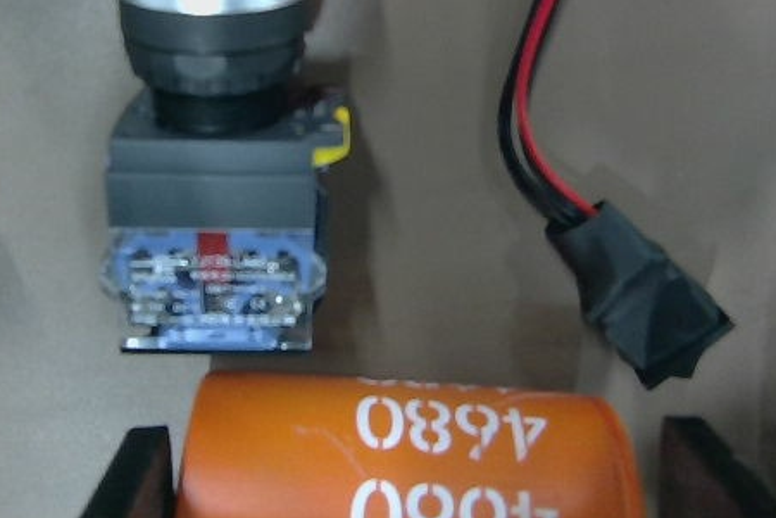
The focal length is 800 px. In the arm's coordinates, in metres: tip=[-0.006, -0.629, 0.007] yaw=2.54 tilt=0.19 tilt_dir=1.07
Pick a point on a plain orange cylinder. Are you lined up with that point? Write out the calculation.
Plain orange cylinder: pixel (306, 468)
Spot straight below the gripper: (404, 396)
Offset right in the picture ≈ -0.019 m
Offset up in the picture ≈ 0.016 m (measured in the arm's xy plane; from this camera angle, the point appears below the landing spot)
Picture right, in the arm's axes = (cos(yaw), sin(yaw)) = (cos(2.54), sin(2.54)) = (-0.824, 0.566)
Picture up, in the arm's axes = (-sin(yaw), cos(yaw)) = (-0.566, -0.824)
Move = offset right × picture right + offset up × picture up = -0.019 × (-0.824, 0.566) + 0.016 × (-0.566, -0.824) = (0.007, -0.024) m
New position = tip + move = (-0.006, -0.629) + (0.007, -0.024) = (0.001, -0.653) m
Distance to move = √(0.007² + (-0.024)²) = 0.025 m
Lined up (within 0.02 m)? 0.025 ≥ 0.02, so no
